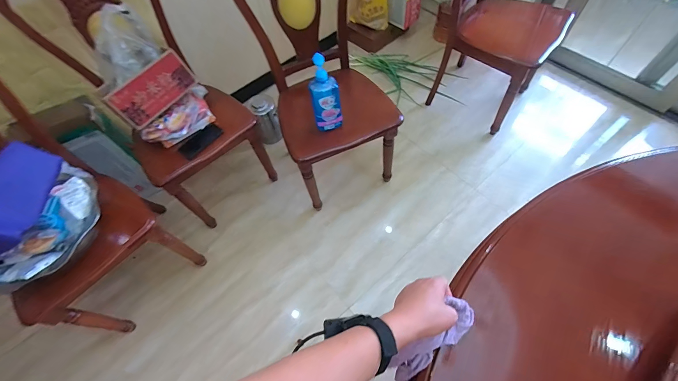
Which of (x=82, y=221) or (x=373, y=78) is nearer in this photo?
(x=82, y=221)

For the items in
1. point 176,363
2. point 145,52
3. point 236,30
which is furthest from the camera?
point 236,30

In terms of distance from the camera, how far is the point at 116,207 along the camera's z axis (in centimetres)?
101.6

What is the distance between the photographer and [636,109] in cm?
166.6

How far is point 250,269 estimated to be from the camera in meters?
1.34

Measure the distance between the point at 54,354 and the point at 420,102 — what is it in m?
2.05

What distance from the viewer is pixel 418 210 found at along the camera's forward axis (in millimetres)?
1413

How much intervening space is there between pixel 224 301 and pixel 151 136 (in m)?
0.71

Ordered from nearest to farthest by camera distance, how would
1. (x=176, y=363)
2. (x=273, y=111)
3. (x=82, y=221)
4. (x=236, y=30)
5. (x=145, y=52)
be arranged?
(x=82, y=221) < (x=145, y=52) < (x=176, y=363) < (x=273, y=111) < (x=236, y=30)

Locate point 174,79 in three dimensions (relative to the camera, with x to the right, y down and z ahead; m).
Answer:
(-0.576, -0.387, 1.066)

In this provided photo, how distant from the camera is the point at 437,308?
0.42 metres

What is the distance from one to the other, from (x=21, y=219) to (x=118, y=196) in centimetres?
27.5

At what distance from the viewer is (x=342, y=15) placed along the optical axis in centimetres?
116.0

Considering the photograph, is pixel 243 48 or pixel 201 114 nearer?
pixel 201 114

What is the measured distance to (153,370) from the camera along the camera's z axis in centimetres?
112.7

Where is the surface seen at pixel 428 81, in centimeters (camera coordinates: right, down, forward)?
(52.6, -64.0, 179.7)

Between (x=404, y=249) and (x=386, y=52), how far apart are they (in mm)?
1303

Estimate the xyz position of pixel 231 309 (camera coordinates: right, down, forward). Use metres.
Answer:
(-0.443, 0.492, 1.263)

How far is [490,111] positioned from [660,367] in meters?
1.48

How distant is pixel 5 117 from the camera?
111.3 cm

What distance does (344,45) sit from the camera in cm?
123.9

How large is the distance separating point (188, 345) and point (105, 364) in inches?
13.16
